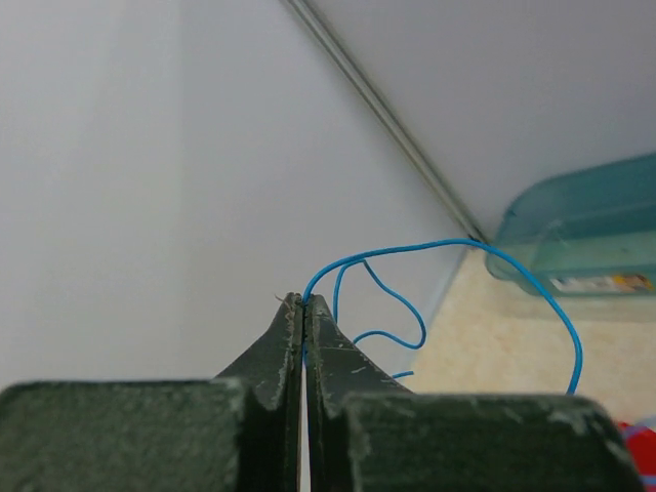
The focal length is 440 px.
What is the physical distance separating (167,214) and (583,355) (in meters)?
0.635

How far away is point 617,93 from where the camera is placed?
674 millimetres

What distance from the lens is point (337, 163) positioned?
847mm

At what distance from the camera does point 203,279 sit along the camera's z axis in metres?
0.675

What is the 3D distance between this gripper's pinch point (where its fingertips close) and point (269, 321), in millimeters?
599

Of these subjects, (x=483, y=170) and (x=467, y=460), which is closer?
(x=467, y=460)

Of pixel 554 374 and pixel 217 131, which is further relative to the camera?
pixel 217 131

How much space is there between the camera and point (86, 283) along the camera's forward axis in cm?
57.8

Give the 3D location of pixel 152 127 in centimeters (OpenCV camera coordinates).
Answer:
(-26.5, -17.8, 65.1)

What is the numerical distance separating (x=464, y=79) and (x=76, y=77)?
62.1cm

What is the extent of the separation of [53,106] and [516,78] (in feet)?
2.298

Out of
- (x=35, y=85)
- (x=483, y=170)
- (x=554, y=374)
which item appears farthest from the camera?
(x=483, y=170)

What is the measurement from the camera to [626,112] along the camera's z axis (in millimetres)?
685

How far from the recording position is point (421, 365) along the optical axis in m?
0.830

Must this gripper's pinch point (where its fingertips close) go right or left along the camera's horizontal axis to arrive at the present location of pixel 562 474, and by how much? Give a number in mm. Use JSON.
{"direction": "right", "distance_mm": 23}

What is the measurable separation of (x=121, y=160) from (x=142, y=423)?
66.9cm

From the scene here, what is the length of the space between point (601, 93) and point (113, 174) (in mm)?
733

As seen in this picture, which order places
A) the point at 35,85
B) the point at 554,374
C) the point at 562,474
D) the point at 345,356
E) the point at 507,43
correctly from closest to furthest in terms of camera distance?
the point at 562,474
the point at 345,356
the point at 35,85
the point at 554,374
the point at 507,43

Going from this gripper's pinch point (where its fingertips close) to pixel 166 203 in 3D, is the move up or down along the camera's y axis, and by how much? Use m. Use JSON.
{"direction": "up", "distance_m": 0.083}

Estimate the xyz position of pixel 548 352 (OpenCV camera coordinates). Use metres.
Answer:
(0.332, 0.160, 0.681)

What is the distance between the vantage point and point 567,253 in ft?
2.620

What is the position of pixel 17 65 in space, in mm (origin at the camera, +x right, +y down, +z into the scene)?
(-408, -238, 556)

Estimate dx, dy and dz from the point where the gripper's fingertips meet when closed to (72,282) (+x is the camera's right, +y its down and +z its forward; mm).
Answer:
(-333, 29, 420)

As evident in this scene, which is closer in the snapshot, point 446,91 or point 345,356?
point 345,356

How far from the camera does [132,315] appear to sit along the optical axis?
0.609m

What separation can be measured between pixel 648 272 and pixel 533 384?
216 mm

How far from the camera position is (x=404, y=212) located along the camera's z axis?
93.4 centimetres
